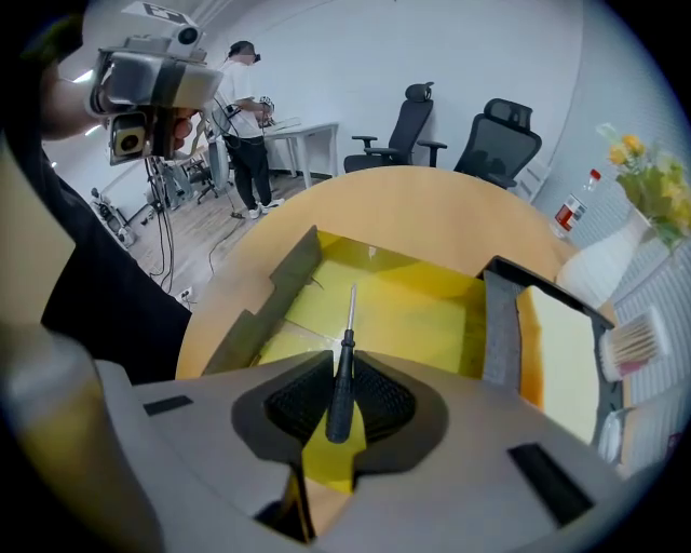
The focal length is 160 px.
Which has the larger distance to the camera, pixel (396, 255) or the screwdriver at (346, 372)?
Pixel (396, 255).
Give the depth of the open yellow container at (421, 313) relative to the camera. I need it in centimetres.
16.8cm.
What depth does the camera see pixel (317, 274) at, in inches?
8.0in.
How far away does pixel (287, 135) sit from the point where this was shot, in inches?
48.0in.
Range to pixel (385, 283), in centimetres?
19.3cm.
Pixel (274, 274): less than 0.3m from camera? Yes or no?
Yes.
